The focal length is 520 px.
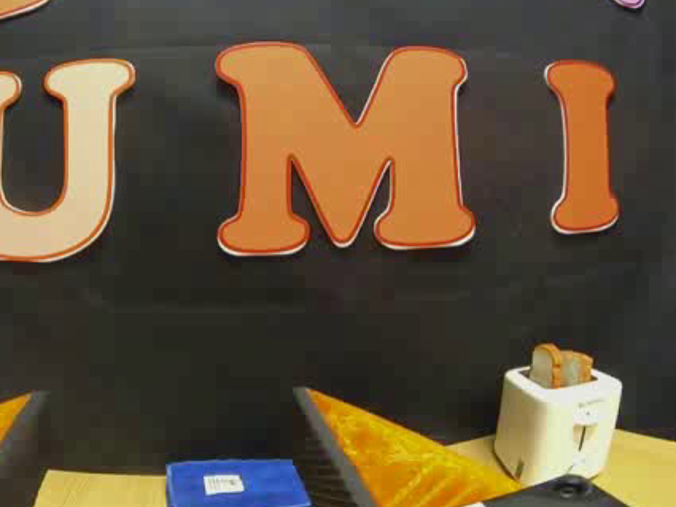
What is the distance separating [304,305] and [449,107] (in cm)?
17.6

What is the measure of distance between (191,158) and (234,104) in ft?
0.155

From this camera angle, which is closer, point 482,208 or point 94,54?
point 94,54

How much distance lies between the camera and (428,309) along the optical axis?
1.126ft

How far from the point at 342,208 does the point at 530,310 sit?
0.568 ft

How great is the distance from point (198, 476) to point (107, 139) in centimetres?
26.0

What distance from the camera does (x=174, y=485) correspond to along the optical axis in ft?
0.965

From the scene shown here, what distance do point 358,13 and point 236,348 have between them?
266mm

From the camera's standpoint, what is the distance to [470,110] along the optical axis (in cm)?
33.3

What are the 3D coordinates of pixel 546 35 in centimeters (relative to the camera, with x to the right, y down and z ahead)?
(18.1, -17.9, 34.9)

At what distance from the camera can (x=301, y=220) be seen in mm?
310

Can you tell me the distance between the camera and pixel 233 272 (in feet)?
1.013

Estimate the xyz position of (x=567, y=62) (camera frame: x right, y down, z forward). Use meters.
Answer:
(0.193, -0.153, 0.348)

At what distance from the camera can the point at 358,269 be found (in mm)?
327

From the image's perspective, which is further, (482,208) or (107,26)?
(482,208)

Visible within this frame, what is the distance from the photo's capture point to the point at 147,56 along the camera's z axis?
276 mm

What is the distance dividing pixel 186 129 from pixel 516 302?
0.268 metres

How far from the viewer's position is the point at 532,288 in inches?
14.23

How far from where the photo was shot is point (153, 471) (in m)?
0.318

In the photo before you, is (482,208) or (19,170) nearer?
(19,170)

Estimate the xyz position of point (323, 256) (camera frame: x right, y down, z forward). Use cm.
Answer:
(-0.9, 0.2, 32.0)
